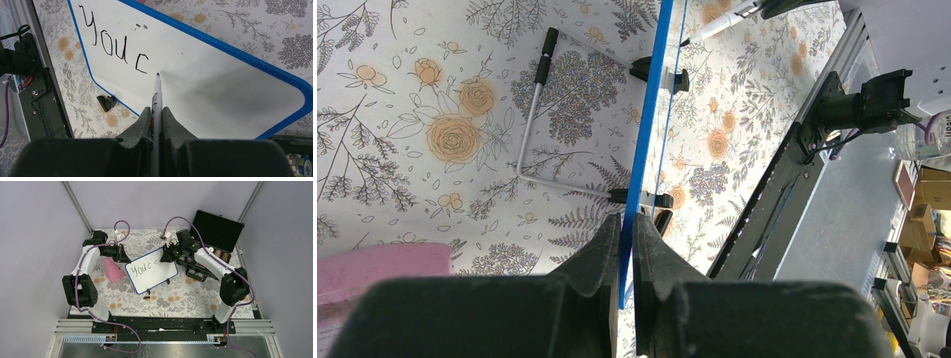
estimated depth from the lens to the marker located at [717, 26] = 0.214 m
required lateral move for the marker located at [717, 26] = right
